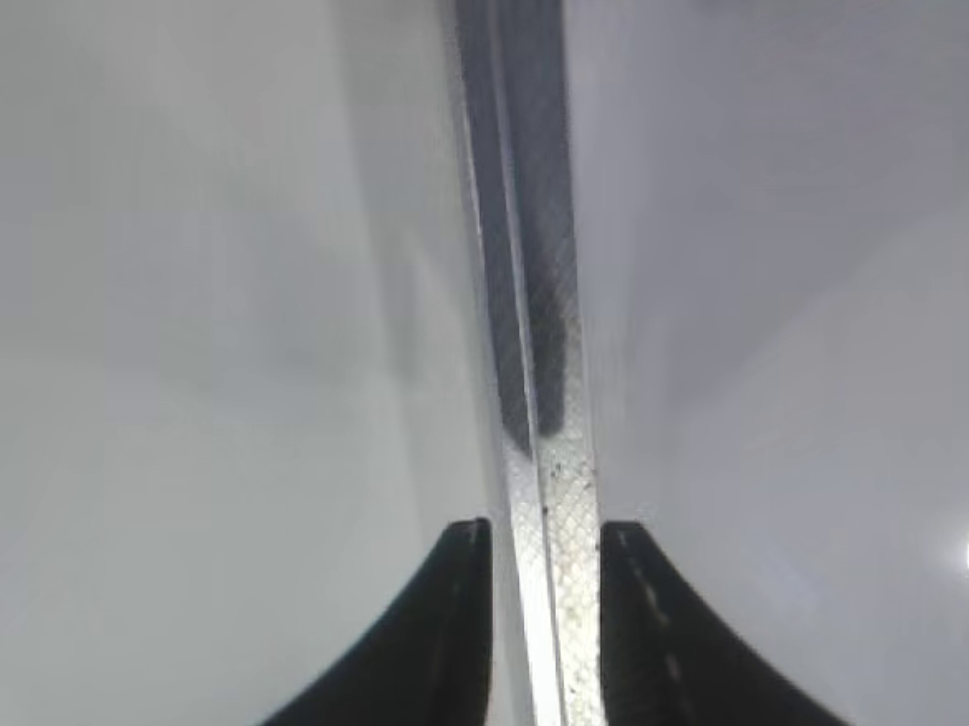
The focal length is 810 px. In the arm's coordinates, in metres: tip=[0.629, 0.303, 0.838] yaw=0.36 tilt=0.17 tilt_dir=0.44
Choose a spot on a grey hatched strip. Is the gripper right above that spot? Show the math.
Grey hatched strip: pixel (508, 40)
Going straight down, the gripper lands at: (512, 481)
Error right in the image ≈ 0.000 m
Error up in the image ≈ 0.076 m
Image right, in the arm's axes = (cos(yaw), sin(yaw)) = (cos(0.36), sin(0.36)) = (0.936, 0.352)
Image up, in the arm's axes = (-sin(yaw), cos(yaw)) = (-0.352, 0.936)
Move = error right × image right + error up × image up = 0.000 × (0.936, 0.352) + 0.076 × (-0.352, 0.936) = (-0.027, 0.071) m
Target = tip + move = (0.629, 0.303) + (-0.027, 0.071) = (0.602, 0.374) m
Length of the move = √((-0.027)² + 0.071²) = 0.076 m
Lined up (within 0.02 m)? 0.076 ≥ 0.02, so no
